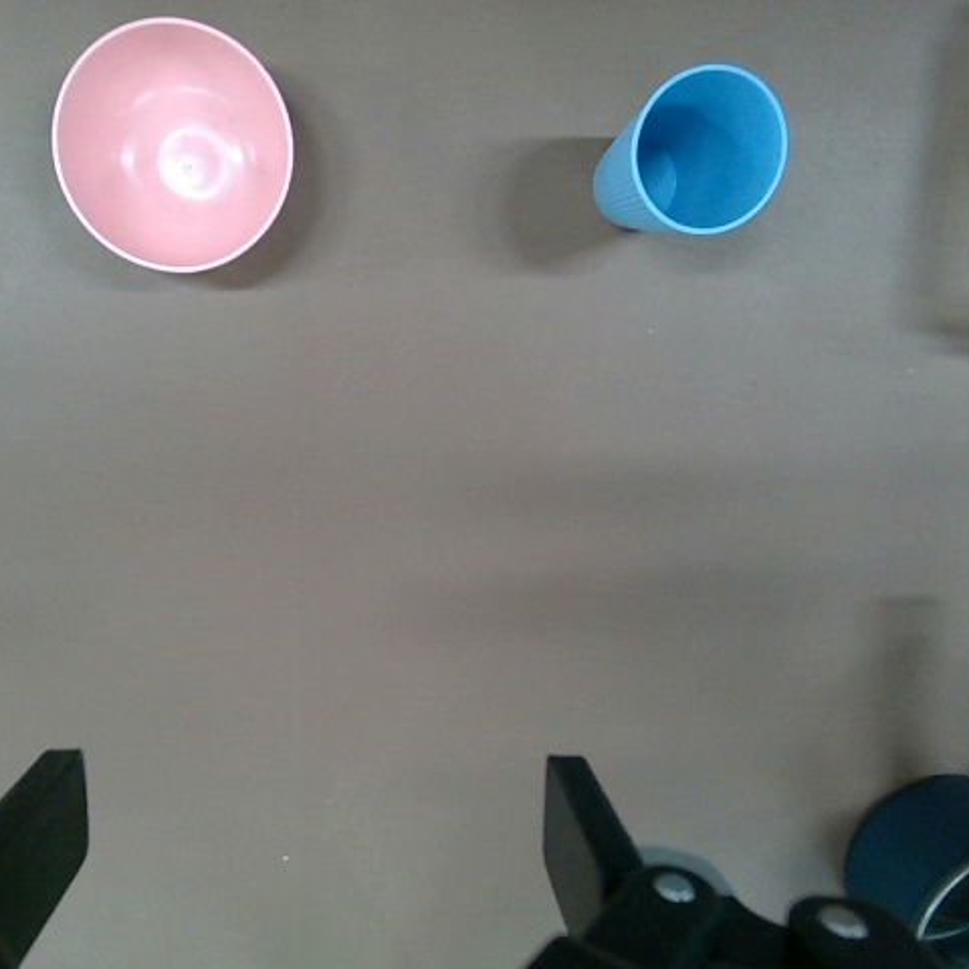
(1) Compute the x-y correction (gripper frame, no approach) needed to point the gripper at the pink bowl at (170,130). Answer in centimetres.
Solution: 10.9 centimetres to the left, then 23.8 centimetres up
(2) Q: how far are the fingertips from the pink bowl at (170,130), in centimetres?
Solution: 42.4 centimetres
